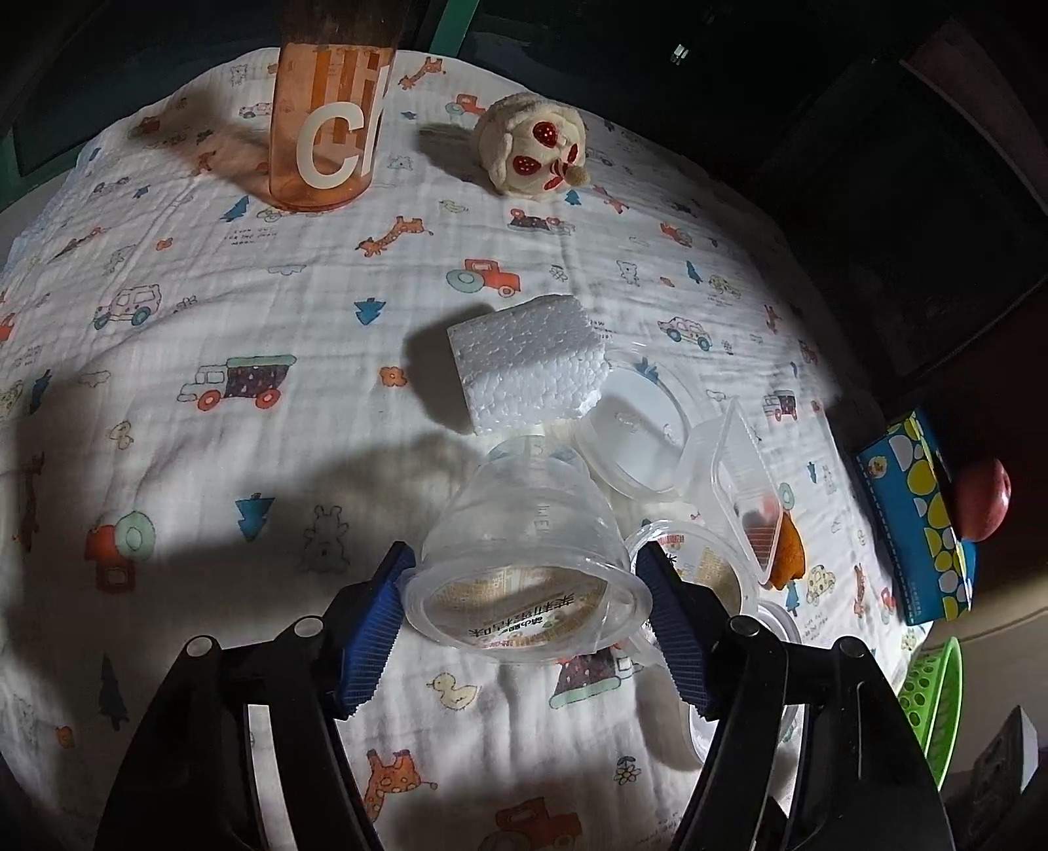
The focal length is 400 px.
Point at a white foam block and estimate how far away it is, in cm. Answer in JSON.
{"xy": [530, 366], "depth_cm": 16.1}
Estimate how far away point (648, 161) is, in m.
0.422
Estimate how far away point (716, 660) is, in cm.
6.6
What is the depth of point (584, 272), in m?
0.260
